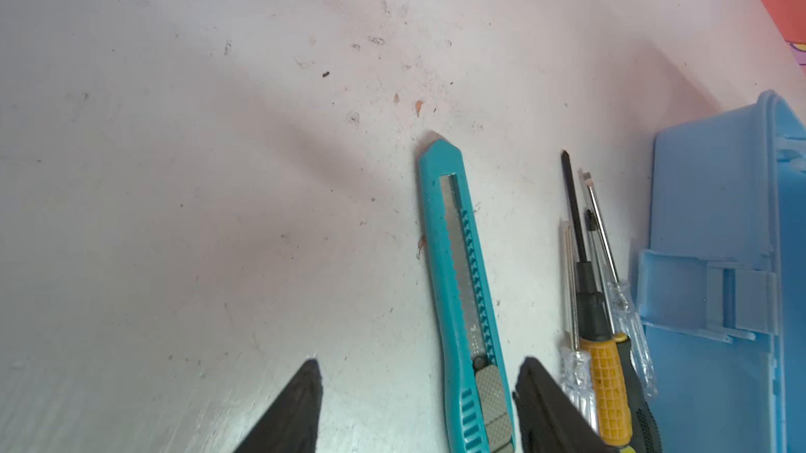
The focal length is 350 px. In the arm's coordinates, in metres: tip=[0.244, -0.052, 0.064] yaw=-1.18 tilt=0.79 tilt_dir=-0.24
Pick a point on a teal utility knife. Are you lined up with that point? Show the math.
Teal utility knife: at (465, 305)
Going straight down, the gripper lands at: (342, 336)
Error right in the picture ~ 0.058 m
Error up in the picture ~ 0.007 m
Picture right, in the arm's axes = (cos(yaw), sin(yaw)) = (cos(-1.18), sin(-1.18)) = (0.381, -0.925)
Picture up, in the arm's axes = (-sin(yaw), cos(yaw)) = (0.925, 0.381)
Move = error right * picture right + error up * picture up = 0.058 * (0.381, -0.925) + 0.007 * (0.925, 0.381) = (0.029, -0.051) m
Goal = tip + move = (0.244, -0.052) + (0.029, -0.051) = (0.273, -0.103) m
Length of the move = sqrt(0.029**2 + (-0.051)**2) = 0.059 m
Lined up (within 0.02 m)? 0.059 >= 0.02, so no
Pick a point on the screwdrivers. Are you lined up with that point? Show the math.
Screwdrivers: at (607, 379)
Going straight down, the gripper lands at: (342, 336)
Error right in the picture ~ 0.152 m
Error up in the picture ~ -0.039 m
Picture right, in the arm's axes = (cos(yaw), sin(yaw)) = (cos(-1.18), sin(-1.18)) = (0.381, -0.925)
Picture up, in the arm's axes = (-sin(yaw), cos(yaw)) = (0.925, 0.381)
Move = error right * picture right + error up * picture up = 0.152 * (0.381, -0.925) + (-0.039) * (0.925, 0.381) = (0.022, -0.155) m
Goal = tip + move = (0.244, -0.052) + (0.022, -0.155) = (0.266, -0.207) m
Length of the move = sqrt(0.022**2 + (-0.155)**2) = 0.157 m
Lined up (within 0.02 m)? 0.157 >= 0.02, so no
